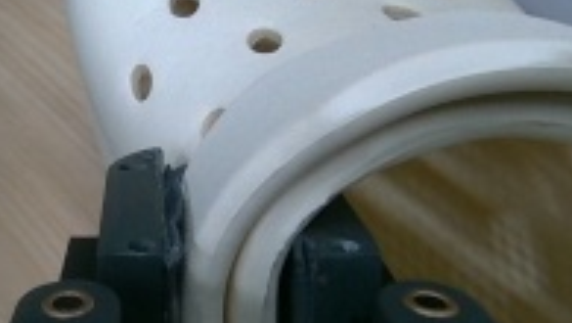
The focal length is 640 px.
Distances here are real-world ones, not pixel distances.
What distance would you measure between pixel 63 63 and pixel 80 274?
202mm

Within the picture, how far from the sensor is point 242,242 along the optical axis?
0.078m

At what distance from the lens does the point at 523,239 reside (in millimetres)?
122

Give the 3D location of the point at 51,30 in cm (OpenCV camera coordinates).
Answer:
(-10.4, -5.8, 27.0)

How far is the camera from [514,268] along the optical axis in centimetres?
12.6

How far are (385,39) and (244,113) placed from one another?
0.020 metres

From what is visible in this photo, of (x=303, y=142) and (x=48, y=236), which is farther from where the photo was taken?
(x=48, y=236)

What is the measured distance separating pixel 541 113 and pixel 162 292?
0.049m

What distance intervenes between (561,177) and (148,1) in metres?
0.078

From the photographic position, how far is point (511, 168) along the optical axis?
0.114m

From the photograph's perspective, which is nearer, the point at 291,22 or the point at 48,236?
the point at 291,22

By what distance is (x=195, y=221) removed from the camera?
79mm

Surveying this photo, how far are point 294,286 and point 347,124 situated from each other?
0.020 metres

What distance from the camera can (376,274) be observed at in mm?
77

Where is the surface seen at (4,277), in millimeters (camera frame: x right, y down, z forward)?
(-102, 42, 216)

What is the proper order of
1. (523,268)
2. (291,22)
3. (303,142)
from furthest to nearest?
(523,268), (291,22), (303,142)

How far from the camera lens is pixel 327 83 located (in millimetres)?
83

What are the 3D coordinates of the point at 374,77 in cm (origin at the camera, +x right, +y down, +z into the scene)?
(1.0, -1.0, 7.9)

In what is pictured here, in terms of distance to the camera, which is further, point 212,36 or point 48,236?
point 48,236

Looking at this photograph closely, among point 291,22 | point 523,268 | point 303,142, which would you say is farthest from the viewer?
point 523,268

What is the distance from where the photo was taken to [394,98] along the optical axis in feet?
0.251

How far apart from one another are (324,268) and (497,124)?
27 mm

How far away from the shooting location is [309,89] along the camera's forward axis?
0.274ft
